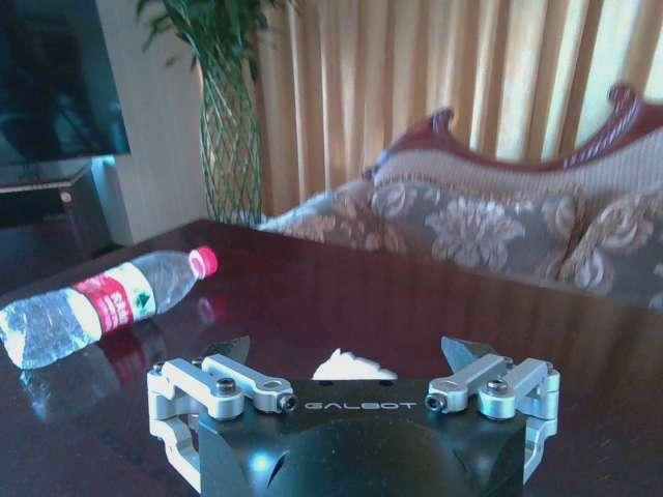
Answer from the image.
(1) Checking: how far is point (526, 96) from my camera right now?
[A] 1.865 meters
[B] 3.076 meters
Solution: [A]
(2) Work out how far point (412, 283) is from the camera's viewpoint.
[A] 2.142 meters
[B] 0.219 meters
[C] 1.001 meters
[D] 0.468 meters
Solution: [D]
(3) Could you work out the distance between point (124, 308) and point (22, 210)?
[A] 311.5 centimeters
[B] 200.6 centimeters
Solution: [B]
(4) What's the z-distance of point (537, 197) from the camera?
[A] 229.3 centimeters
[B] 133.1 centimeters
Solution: [B]
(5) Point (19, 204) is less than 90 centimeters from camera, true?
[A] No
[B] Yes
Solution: [A]
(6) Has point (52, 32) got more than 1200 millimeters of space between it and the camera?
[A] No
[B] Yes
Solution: [B]
